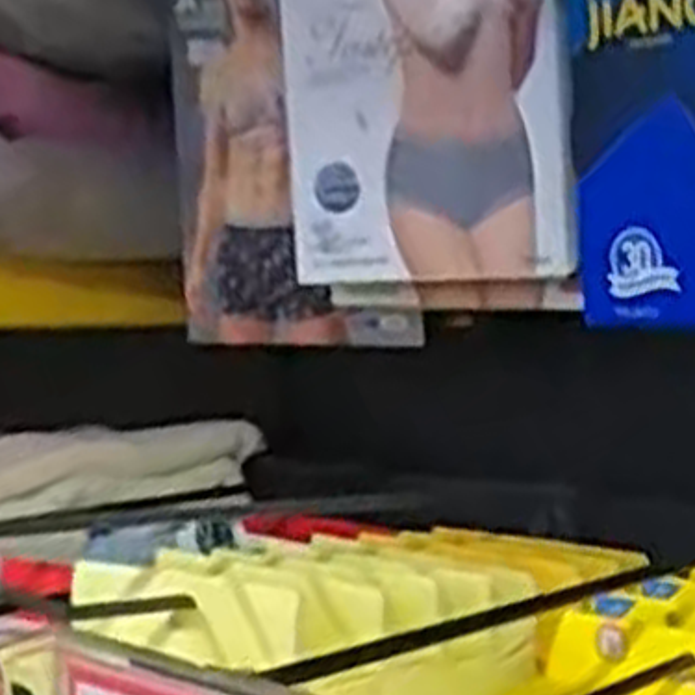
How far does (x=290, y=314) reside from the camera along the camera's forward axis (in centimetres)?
72.4

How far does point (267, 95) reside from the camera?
2.247 ft

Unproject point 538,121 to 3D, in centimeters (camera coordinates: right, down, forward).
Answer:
(7.3, -8.6, 55.8)

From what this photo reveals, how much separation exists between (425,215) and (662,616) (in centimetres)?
18.5

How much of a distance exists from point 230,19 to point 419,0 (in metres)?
0.147

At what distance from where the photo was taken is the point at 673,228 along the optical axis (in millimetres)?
512

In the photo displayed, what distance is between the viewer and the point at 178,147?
2.487 ft

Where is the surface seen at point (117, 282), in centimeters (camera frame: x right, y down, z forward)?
(-11.8, -3.4, 77.8)

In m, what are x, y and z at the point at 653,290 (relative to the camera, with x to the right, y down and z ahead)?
(0.110, -0.021, 0.525)

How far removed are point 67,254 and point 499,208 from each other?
270 millimetres

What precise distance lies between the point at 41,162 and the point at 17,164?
0.021 m

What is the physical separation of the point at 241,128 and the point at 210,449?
21.0 cm

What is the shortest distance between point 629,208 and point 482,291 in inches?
3.59

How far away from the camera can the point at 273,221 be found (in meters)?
0.722

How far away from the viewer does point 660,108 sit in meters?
0.499

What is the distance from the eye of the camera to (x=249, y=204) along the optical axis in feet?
2.385

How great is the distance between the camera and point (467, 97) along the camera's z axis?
22.71 inches

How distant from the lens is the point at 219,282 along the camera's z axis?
746 mm
